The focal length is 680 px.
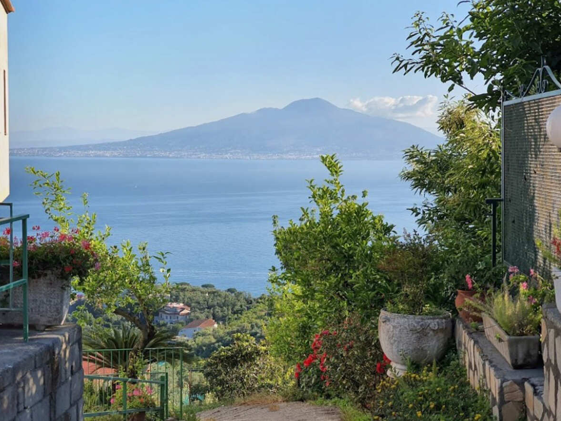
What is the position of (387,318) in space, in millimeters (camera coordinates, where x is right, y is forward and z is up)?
(966, 6189, -975)

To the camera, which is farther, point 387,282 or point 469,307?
point 387,282

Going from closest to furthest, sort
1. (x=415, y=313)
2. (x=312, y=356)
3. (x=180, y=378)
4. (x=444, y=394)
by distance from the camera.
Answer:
(x=444, y=394) < (x=415, y=313) < (x=312, y=356) < (x=180, y=378)

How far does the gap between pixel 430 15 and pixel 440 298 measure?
3.99 metres

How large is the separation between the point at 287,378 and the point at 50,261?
8.15 metres

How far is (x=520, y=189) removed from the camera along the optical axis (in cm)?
622

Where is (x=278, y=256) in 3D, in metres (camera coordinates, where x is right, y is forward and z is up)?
(-0.03, 9.13, -0.62)

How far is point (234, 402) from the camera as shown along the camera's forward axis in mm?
10847

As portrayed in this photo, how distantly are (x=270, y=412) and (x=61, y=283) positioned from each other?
11.4 feet

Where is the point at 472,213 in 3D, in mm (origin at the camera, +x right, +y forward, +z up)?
(2470, 8827, -37)

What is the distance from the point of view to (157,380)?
1060 centimetres

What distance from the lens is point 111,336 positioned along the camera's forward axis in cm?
1220

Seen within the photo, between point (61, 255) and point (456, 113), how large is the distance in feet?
26.2

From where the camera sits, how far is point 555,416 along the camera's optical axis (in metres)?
3.61

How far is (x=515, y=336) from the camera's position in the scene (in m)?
4.69

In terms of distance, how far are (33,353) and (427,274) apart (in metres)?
3.84

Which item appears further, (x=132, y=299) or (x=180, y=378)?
(x=132, y=299)

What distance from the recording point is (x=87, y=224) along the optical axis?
12.5 m

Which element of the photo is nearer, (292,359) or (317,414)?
(317,414)

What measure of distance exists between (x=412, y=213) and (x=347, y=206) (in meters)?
2.39

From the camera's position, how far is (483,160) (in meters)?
8.58

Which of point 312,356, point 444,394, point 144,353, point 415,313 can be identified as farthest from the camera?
point 144,353

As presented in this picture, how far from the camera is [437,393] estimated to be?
5.27 metres
